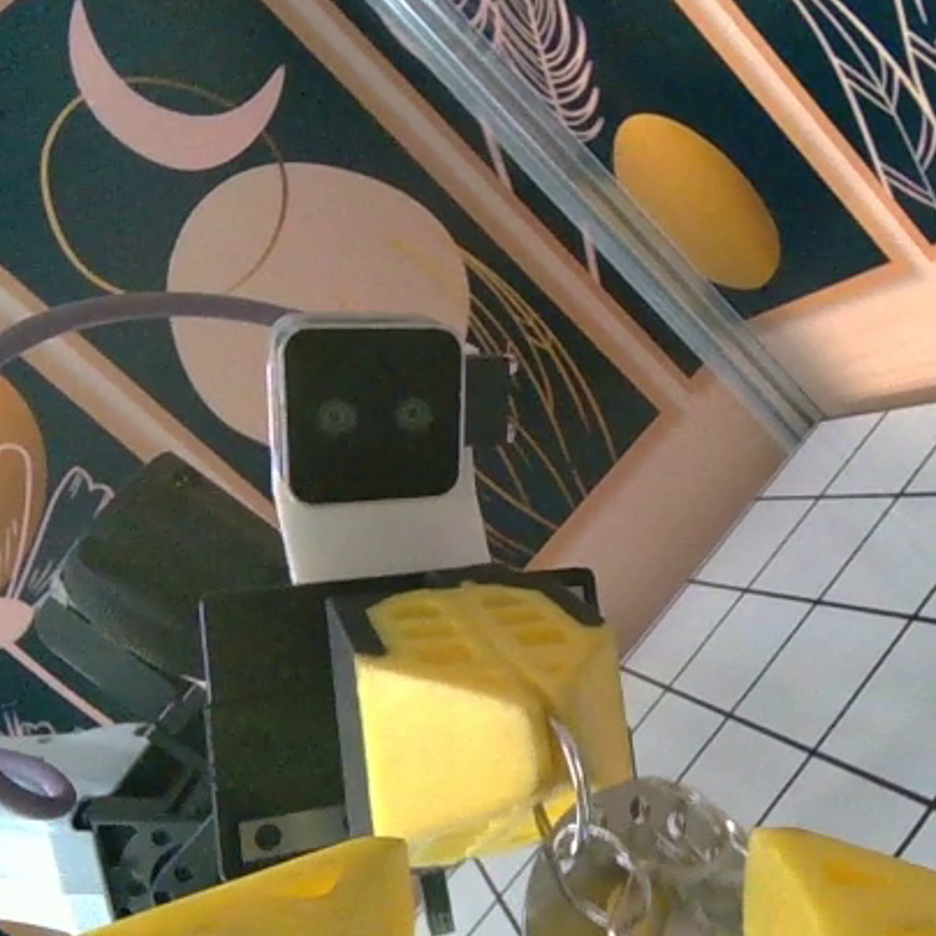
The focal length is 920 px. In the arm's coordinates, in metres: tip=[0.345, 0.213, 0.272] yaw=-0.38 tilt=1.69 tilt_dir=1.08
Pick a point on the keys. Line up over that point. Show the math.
Keys: at (670, 893)
Where the gripper would land: below the picture
Error right in the picture: about -0.005 m
Error up in the picture: about 0.025 m
Picture right, in the arm's axes = (cos(yaw), sin(yaw)) = (cos(-0.38), sin(-0.38)) = (0.929, -0.371)
Picture up, in the arm's axes = (-sin(yaw), cos(yaw)) = (0.371, 0.929)
Move = error right * picture right + error up * picture up = -0.005 * (0.929, -0.371) + 0.025 * (0.371, 0.929) = (0.005, 0.025) m
Goal = tip + move = (0.345, 0.213) + (0.005, 0.025) = (0.350, 0.238) m
Distance to move = sqrt(0.005^2 + 0.025^2) = 0.025 m
Already lined up (within 0.02 m)? 0.025 >= 0.02, so no
